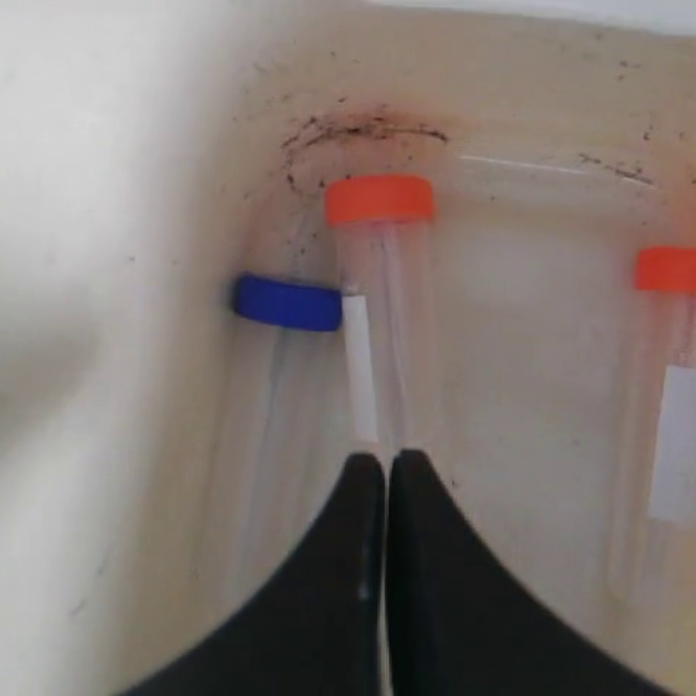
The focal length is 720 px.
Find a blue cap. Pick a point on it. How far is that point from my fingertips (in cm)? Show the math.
Where the fingertips would meet: at (388, 504), depth ≈ 12.0 cm
Blue cap: at (310, 307), depth ≈ 23.4 cm
Ahead = object depth - fingertip depth = 23.4 - 12.0 = 11.4 cm
Right of the fingertips ≈ -2.6 cm
Down from the fingertips ≈ -3.3 cm
Total distance = √(ahead² + right² + down²) = √(11.4² + (-2.6)² + (-3.3)²) = 12.1 cm
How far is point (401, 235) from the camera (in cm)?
24.2
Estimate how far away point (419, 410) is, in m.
0.242
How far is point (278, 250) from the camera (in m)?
0.249
